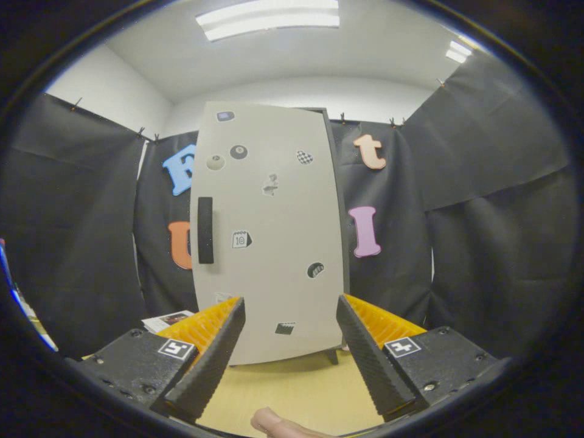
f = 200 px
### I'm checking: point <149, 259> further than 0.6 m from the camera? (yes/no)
yes

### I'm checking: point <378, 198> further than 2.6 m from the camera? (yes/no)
no

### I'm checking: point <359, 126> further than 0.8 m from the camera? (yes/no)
yes

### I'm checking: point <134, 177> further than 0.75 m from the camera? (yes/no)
yes

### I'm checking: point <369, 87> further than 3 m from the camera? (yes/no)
no

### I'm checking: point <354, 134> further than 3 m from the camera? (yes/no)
no

